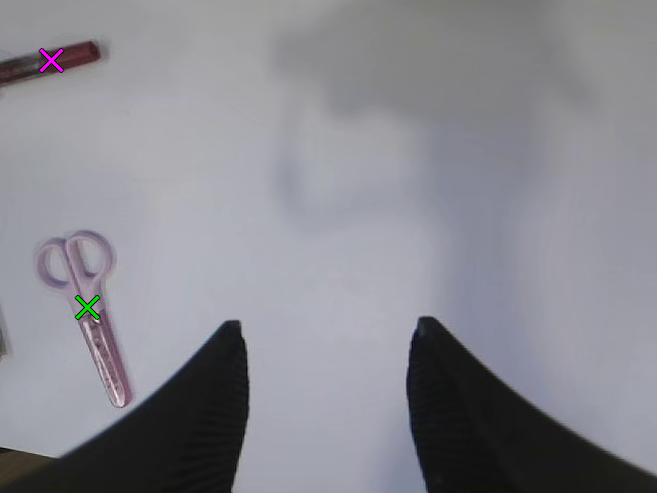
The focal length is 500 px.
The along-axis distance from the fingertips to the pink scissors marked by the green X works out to 19.6 cm.
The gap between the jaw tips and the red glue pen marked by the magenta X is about 29.4 cm.
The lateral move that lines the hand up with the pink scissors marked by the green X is 15.8 cm to the left.
